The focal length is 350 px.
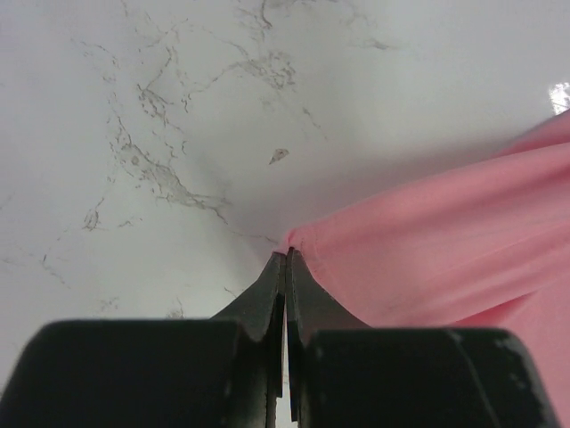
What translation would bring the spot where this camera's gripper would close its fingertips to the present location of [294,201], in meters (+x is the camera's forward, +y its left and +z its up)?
(0.043, -0.004, 0.026)

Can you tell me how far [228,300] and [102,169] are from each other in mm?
101

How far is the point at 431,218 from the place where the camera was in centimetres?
18.9

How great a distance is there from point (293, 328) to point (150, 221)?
0.15m

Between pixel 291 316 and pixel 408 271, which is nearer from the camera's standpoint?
pixel 291 316

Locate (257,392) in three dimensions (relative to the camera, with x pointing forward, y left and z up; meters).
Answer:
(0.056, 0.005, -0.029)

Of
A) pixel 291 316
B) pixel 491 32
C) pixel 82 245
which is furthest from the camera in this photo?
pixel 82 245

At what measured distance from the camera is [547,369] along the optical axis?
20.9 centimetres

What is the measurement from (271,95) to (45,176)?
0.433 ft

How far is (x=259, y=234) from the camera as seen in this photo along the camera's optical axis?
0.20 metres

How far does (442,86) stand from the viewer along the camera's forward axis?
18.1cm

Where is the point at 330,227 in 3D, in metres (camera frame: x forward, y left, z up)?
(0.192, -0.022, -0.007)

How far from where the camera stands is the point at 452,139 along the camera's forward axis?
18.5 centimetres

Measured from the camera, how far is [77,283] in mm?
202

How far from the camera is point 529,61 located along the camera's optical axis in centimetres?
17.8

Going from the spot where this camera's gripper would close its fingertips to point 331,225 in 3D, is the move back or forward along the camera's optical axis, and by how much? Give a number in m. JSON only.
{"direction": "forward", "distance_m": 0.043}

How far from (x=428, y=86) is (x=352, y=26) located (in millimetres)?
50

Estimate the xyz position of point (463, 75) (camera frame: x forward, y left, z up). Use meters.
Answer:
(0.180, -0.090, 0.073)

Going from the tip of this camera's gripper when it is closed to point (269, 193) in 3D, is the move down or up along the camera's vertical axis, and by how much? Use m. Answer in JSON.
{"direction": "up", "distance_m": 0.031}

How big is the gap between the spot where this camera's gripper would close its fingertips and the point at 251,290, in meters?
0.05

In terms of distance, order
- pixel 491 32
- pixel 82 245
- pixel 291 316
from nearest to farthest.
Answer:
pixel 291 316 → pixel 491 32 → pixel 82 245

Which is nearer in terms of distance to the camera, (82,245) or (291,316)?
(291,316)

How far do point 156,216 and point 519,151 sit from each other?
0.660ft

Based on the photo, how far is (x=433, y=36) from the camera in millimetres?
177

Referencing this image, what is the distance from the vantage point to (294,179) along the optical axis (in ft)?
0.62

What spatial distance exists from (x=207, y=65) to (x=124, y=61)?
4.4cm
